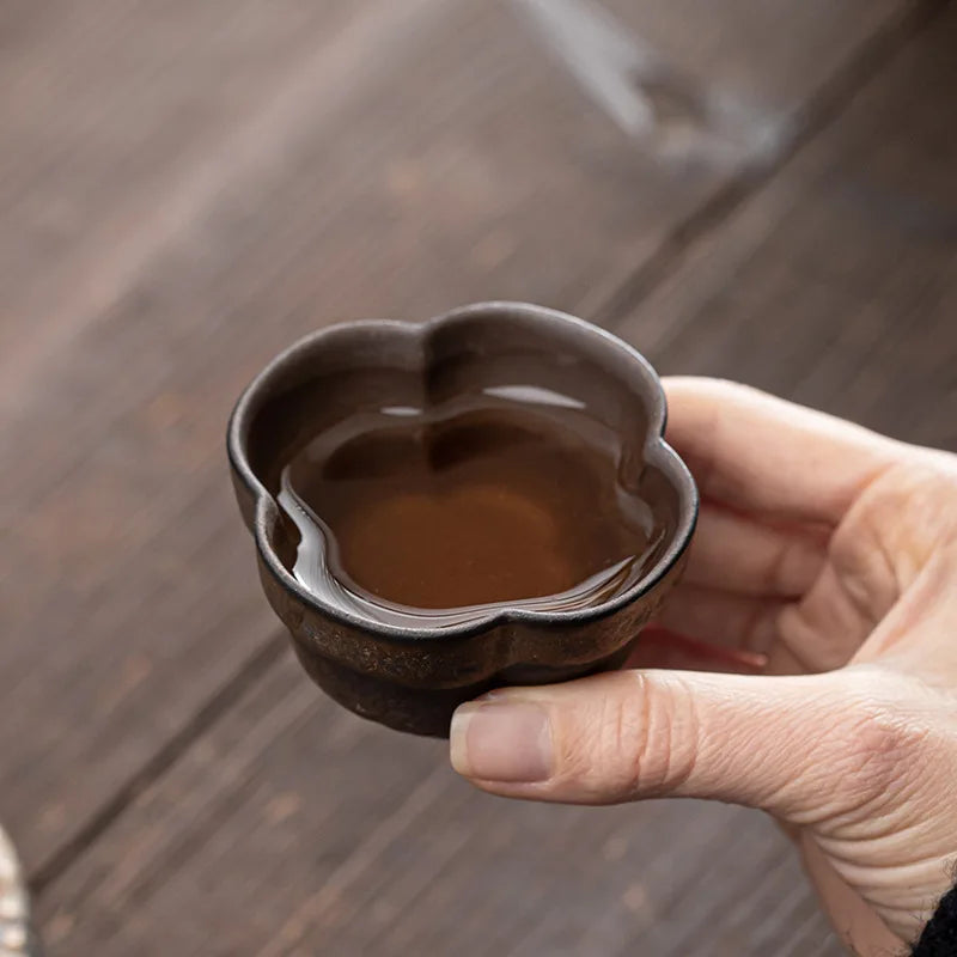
Let's figure out how wide the ceramic cup is.
Answer: ~2.7 inches
How broad is the cup rim?
Answer: ~2.7 inches
Determine the distance from the ceramic cup at (504, 633) to the cup rim at (424, 333).
Answer: ~2.2 inches
